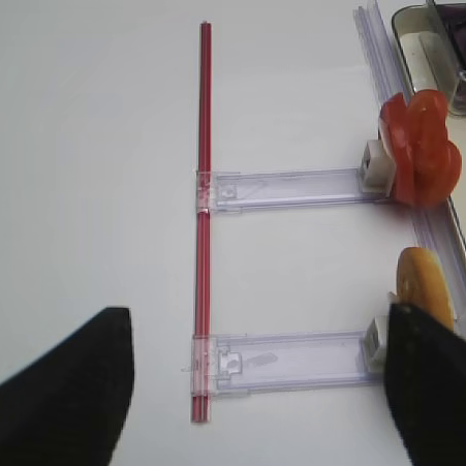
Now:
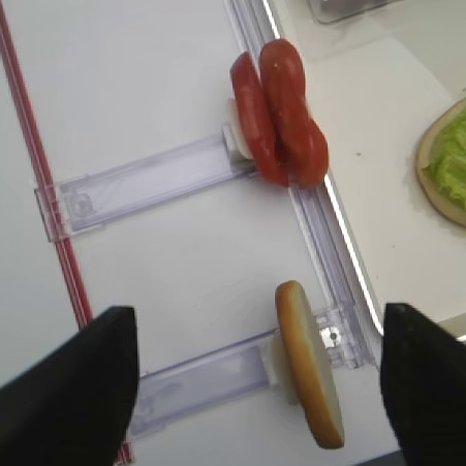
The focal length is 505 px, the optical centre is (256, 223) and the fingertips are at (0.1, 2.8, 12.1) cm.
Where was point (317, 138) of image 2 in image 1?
[454, 152]
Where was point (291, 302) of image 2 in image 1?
[423, 259]
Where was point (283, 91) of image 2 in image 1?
[424, 126]
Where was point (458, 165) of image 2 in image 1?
out of view
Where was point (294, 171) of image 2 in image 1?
[422, 190]
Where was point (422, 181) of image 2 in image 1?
out of view
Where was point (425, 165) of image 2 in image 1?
out of view
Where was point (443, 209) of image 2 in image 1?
out of view
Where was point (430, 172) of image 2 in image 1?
out of view
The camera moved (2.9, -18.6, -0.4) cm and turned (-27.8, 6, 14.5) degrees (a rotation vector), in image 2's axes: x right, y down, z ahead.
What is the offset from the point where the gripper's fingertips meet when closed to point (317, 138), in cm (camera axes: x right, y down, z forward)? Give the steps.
In image 1: (454, 152)
Lens distortion: small
Corrected for the turn = (454, 152) rotated by (27.8, -6, -14.5) degrees = (371, -186)
Parallax in y = -186 − 138 = -324 px
Pixels from centre = -186 − 223 = -409 px
Depth = (focal length × move down − pixels from centre × move ahead) ÷ parallax = (505 × (-18.6) − (-409) × (-0.4)) ÷ (-324) = (-9393 − 163.6) ÷ (-324) = -9556.6 ÷ (-324) = 29.5 cm
Right of the camera = (x − centre x) × depth ÷ focal length = (317 − 256) × 29.5 ÷ 505 = 3.6 cm
Down from the camera = (y − centre y) × depth ÷ focal length = (138 − 223) × 29.5 ÷ 505 = -5.0 cm
Offset = (right, down, depth) − fingertips = (3.6, -5.0, 29.5) − (0.1, 2.8, 12.1) = (3.5, -7.8, 17.4) cm
If I closed now, would that point be between the fingertips? no
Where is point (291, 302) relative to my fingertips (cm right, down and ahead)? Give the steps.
In image 1: (423, 259)
Lens distortion: small
Corrected for the turn = (423, 259) rotated by (27.8, -6, -14.5) degrees = (351, -35)
Parallax in y = -35 − 302 = -337 px
Pixels from centre = -35 − 223 = -258 px
Depth = (focal length × move down − pixels from centre × move ahead) ÷ parallax = (505 × (-18.6) − (-258) × (-0.4)) ÷ (-337) = (-9393 − 103.2) ÷ (-337) = -9496.2 ÷ (-337) = 28.2 cm
Right of the camera = (x − centre x) × depth ÷ focal length = (291 − 256) × 28.2 ÷ 505 = 2.0 cm
Down from the camera = (y − centre y) × depth ÷ focal length = (302 − 223) × 28.2 ÷ 505 = 4.4 cm
Offset = (right, down, depth) − fingertips = (2.0, 4.4, 28.2) − (0.1, 2.8, 12.1) = (1.9, 1.6, 16.1) cm
If I closed now, would that point be between the fingertips? no
